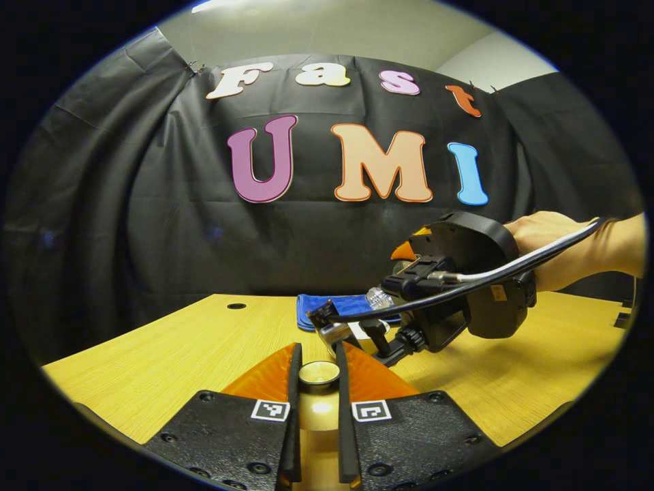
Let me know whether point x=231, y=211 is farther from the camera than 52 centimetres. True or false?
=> true
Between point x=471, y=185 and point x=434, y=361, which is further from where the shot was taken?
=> point x=471, y=185
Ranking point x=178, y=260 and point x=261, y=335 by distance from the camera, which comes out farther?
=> point x=178, y=260
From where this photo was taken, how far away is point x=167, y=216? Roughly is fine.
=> 58 centimetres
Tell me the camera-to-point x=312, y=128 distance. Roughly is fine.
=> 66 centimetres
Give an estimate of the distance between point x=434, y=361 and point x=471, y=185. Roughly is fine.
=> 76 centimetres
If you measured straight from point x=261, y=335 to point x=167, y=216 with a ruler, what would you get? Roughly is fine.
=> 56 centimetres
